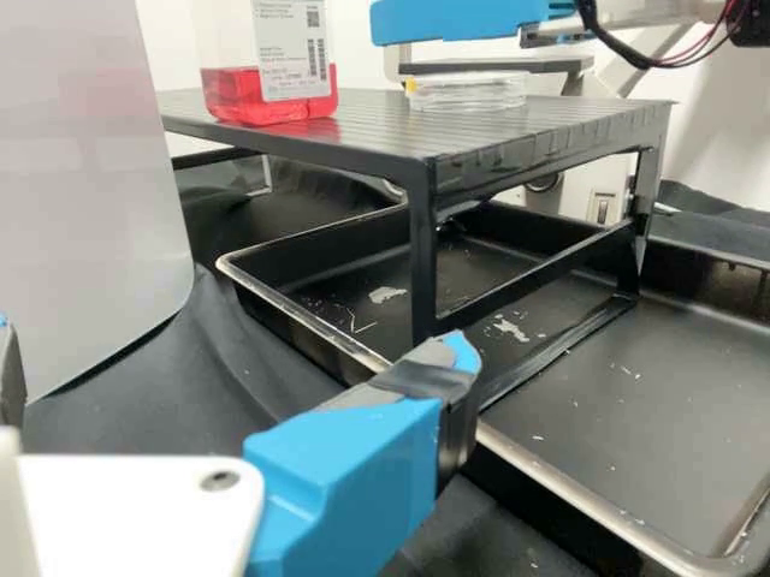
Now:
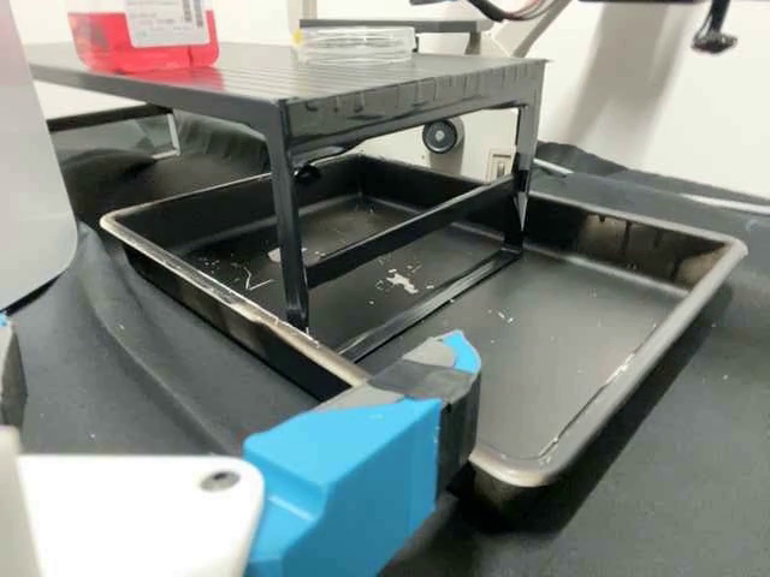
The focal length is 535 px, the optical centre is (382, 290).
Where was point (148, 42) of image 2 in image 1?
[277, 96]
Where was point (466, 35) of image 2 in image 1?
[563, 74]
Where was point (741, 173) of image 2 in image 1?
out of view
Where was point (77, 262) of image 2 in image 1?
[195, 302]
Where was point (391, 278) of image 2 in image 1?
[499, 324]
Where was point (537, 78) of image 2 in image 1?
[663, 121]
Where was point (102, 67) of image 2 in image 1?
[231, 120]
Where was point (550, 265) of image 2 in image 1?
[671, 314]
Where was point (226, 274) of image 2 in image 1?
[332, 316]
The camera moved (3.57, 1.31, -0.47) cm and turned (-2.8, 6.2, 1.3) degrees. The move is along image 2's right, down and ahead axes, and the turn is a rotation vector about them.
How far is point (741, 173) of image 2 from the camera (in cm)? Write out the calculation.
In image 1: out of view, so can't triangulate
Depth ≈ 58.1 cm
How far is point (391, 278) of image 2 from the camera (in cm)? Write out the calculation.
In image 1: (499, 324)
Lens distortion: small
Corrected for the turn = (499, 324) rotated by (2.8, -6.2, -1.3) degrees = (440, 295)
Parallax in x = 440 − 391 = 49 px
Pixels from centre = 440 − 382 = 58 px
Depth = (focal length × move right − pixels from centre × move ahead) / parallax = (535 × 3.57 − 58 × (-0.47)) / 49 = (1909.95 − (-27.26)) / 49 = 1937.21 / 49 = 39.5 cm
